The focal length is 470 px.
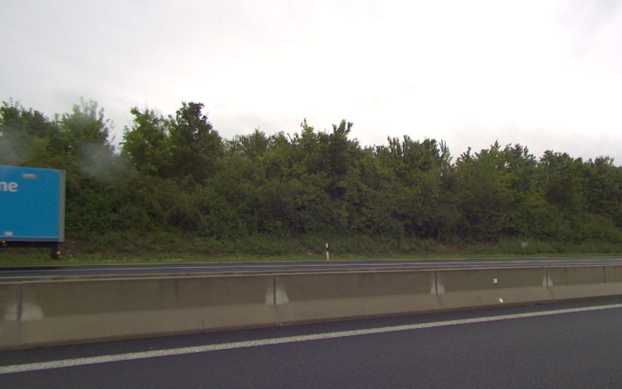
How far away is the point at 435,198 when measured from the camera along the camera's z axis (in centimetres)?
4431

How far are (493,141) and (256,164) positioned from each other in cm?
2849

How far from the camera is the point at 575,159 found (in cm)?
6500

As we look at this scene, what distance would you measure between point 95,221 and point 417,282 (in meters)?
16.2

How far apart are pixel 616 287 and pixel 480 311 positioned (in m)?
5.73

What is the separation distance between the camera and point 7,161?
28.7 metres

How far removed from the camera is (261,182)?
1388 inches

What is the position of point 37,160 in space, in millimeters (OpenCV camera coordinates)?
(-14817, -1728, 26597)

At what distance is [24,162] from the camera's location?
89.3 feet

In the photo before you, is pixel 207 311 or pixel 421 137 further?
pixel 421 137

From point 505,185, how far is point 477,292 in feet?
153

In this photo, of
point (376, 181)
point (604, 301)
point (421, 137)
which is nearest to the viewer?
point (604, 301)

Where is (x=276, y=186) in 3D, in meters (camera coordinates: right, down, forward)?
(-2.49, -0.55, 34.35)

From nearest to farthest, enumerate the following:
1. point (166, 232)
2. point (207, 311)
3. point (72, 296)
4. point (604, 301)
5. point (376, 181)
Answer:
point (72, 296) < point (207, 311) < point (604, 301) < point (166, 232) < point (376, 181)

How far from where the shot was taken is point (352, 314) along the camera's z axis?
26.8 feet

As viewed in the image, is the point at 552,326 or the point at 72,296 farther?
the point at 552,326

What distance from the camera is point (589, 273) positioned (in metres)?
11.7

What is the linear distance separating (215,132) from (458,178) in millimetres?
25264

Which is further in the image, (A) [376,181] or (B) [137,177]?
(A) [376,181]

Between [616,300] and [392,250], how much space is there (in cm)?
2661

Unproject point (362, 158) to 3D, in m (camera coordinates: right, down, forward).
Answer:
(4.44, -2.91, 40.21)

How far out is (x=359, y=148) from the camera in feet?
135

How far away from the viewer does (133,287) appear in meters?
6.76
